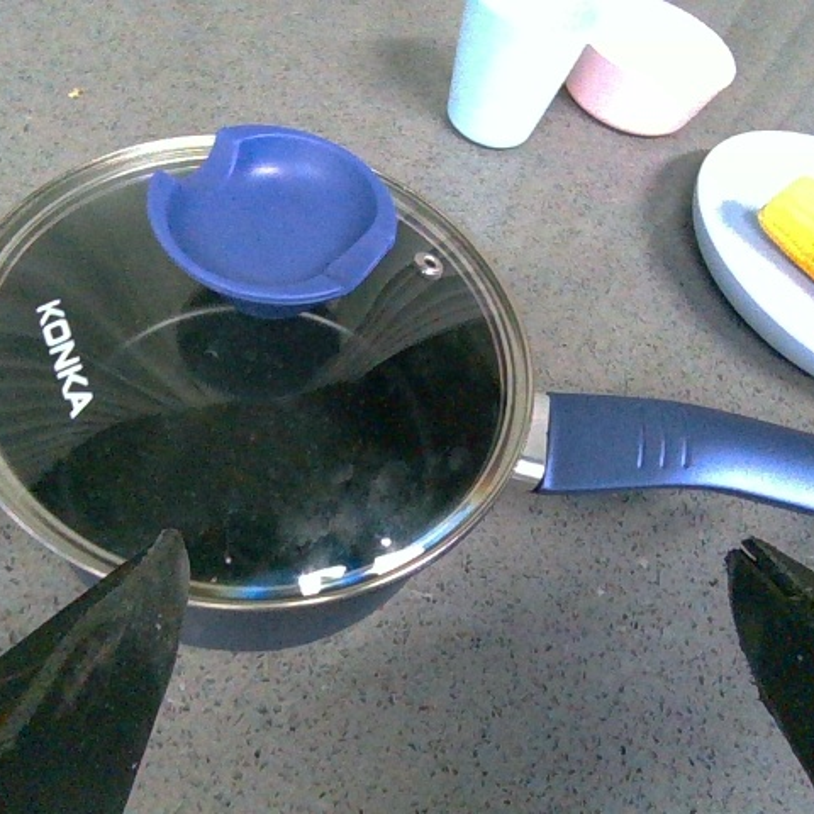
Robot, how far forward along the gripper's axis is the plate located at (740, 272) from your fingertips in centimeters?
30.8
Tell me the sideways offset of the pot handle relative to the end effector. (in centimeters)
6.2 right
Tell me the along-axis distance from the gripper's tips to the lid located at (89, 416). (in centimeters)
8.2
